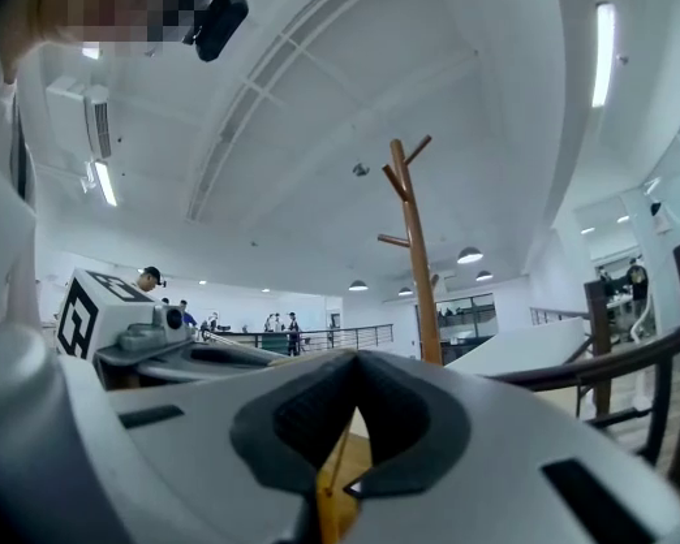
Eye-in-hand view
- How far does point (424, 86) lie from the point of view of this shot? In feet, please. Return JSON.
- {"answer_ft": 5.0}
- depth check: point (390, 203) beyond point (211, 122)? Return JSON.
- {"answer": true}
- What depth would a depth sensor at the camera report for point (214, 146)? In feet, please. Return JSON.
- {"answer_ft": 6.8}
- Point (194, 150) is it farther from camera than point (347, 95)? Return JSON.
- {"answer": true}
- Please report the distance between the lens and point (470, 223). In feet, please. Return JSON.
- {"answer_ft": 14.2}
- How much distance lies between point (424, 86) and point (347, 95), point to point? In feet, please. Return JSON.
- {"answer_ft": 3.0}
